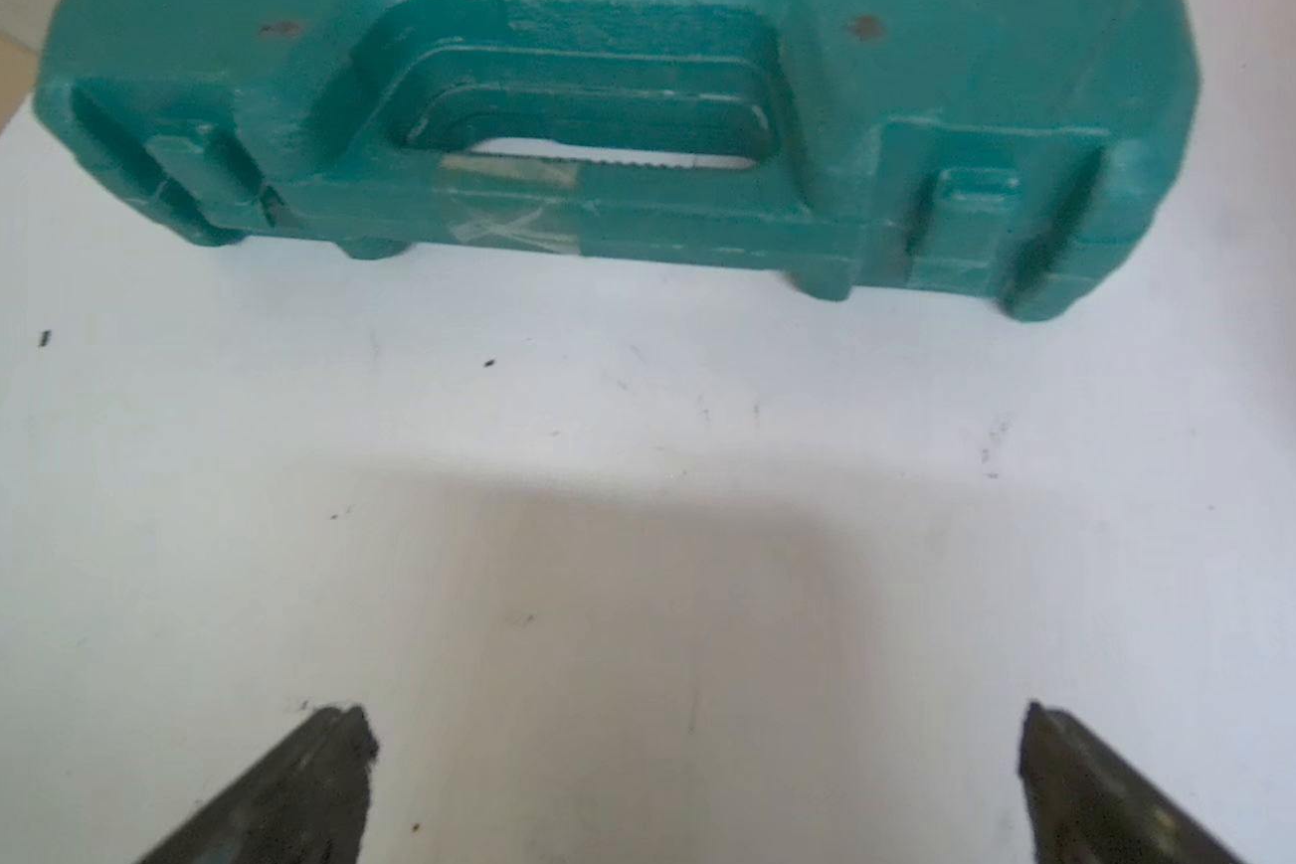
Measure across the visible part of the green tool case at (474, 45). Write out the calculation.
True span ≈ 23.3 cm
Endpoints: (47, 45), (1191, 45)
Span in pixels = 1191 - 47 = 1144 px
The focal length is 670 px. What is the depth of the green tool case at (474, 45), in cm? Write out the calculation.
Distance from the camera = focal length * true span / span in pixels = 670 * 23.3 / 1144 = 13.6 cm
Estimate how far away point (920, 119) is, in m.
0.120
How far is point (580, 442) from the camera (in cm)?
15.6
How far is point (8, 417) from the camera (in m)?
0.169
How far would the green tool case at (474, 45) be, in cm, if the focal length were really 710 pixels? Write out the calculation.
Distance from the camera = focal length * true span / span in pixels = 710 * 23.3 / 1144 = 14.5 cm
